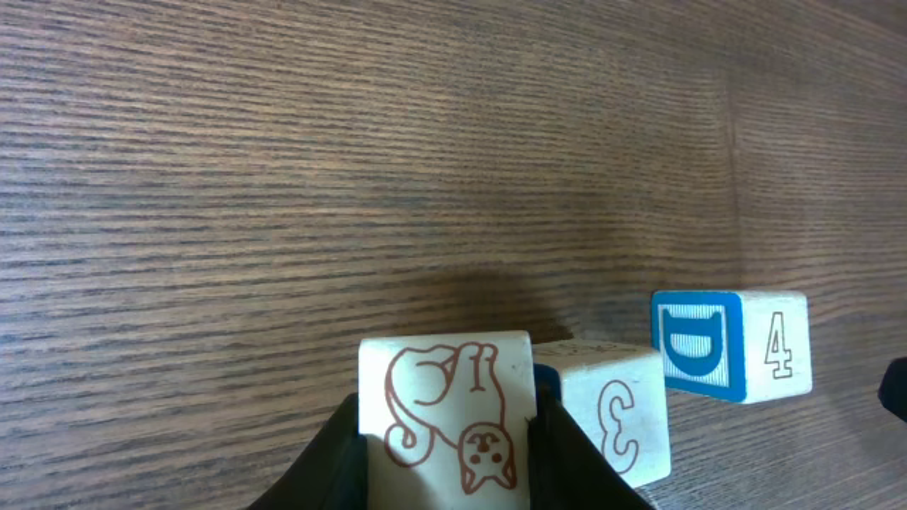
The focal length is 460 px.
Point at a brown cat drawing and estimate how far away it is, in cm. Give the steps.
Position in the image: (442, 388)
Edge pixels: (391, 425), (503, 413)
Size in pixels = √((503 − 391)² + (425 − 413)²) = 113 px
Physical size ≈ 2.0 cm
Depth = focal length × physical size / size in pixels = 460 × 2.0 / 113 = 8.1 cm
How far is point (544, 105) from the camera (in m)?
0.135
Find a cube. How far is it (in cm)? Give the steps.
Position in the image: (729, 335)
Edge pixels: (731, 292), (731, 401)
Size in pixels = 401 − 292 = 109 px
Physical size ≈ 2.9 cm
Depth = focal length × physical size / size in pixels = 460 × 2.9 / 109 = 12.2 cm
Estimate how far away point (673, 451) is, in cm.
14.7
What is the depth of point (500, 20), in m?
0.131
